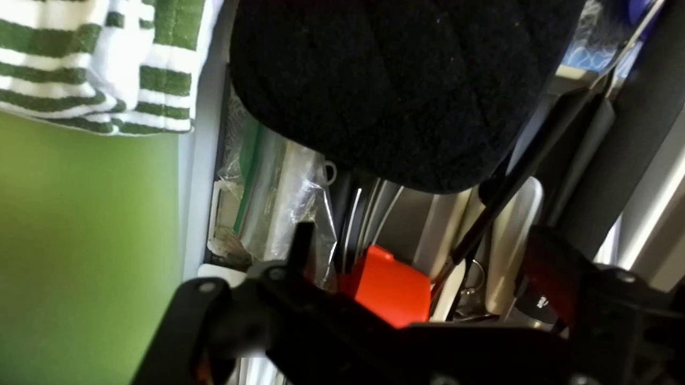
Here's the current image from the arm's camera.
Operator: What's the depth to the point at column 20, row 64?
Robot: Roughly 173 mm.
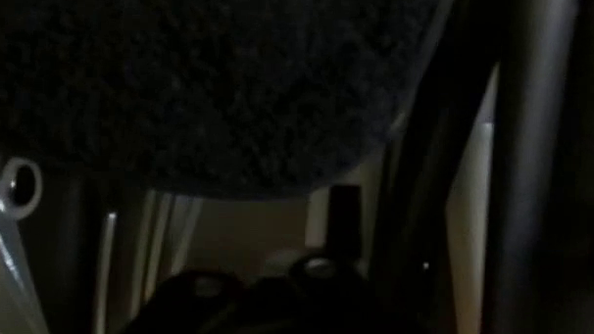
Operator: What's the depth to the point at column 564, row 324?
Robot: Roughly 166 mm.
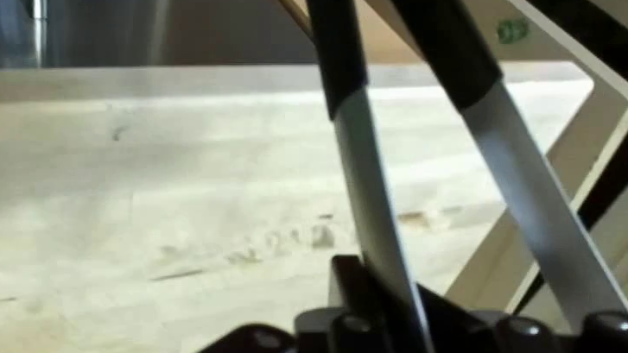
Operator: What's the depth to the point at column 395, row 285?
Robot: Roughly 147 mm.
